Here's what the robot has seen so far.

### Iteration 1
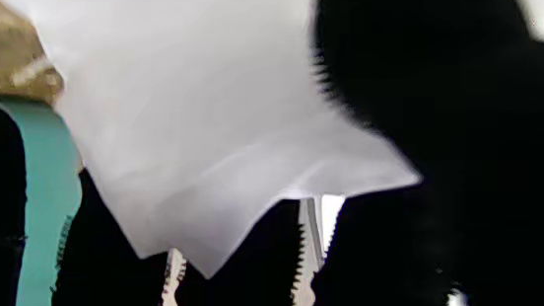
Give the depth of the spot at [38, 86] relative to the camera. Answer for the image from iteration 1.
Approximately 21.5 centimetres.


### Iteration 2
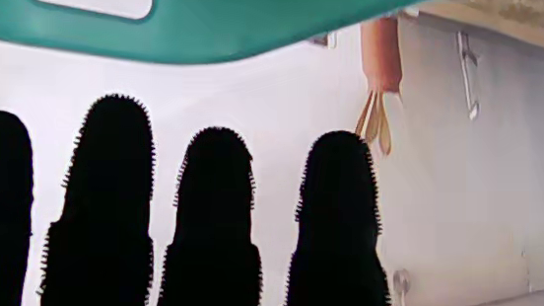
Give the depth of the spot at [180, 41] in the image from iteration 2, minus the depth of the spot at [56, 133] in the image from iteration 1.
9.6 centimetres.


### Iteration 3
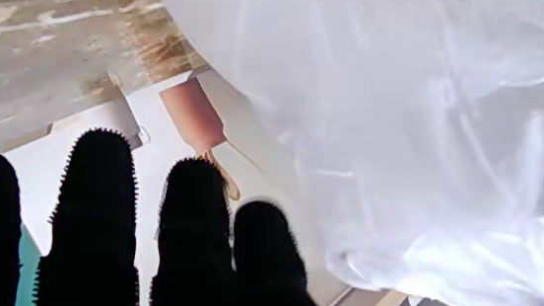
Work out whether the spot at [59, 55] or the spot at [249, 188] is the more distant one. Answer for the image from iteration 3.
The spot at [249, 188].

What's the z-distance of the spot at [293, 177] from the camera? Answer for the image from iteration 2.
Approximately 60.1 centimetres.

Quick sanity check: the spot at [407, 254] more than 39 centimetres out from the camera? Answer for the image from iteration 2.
Yes.

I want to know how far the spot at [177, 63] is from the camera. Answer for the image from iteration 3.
Approximately 56.5 centimetres.

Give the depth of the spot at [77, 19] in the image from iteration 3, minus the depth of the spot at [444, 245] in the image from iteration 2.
-45.9 centimetres.

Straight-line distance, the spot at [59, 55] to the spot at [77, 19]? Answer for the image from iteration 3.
Approximately 5.6 centimetres.

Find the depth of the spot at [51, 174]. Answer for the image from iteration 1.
Approximately 23.1 centimetres.

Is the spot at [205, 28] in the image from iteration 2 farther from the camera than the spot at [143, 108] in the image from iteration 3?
No.

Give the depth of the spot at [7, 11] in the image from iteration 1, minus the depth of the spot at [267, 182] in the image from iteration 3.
-64.8 centimetres.

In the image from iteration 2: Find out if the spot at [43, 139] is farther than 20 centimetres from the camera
Yes.

